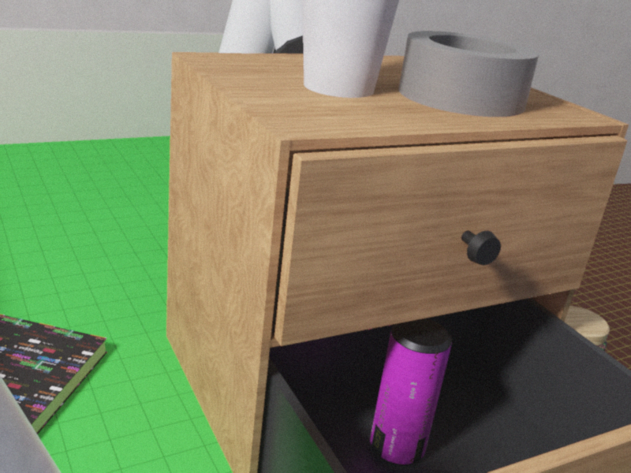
Which object, point <375, 135> or the can at <409, 390>, has more distance to the camera?
=> can at <409, 390>
How much distance separates the camera from point <216, 3> (inches)? Round it. Number only.
=> 108
Going by depth from the camera, is point <89, 367> the nearer one relative to point <26, 13>? True or false?
=> true
Estimate the distance from the camera to point <433, 351>. In inches, please. Round it. Number only.
=> 22
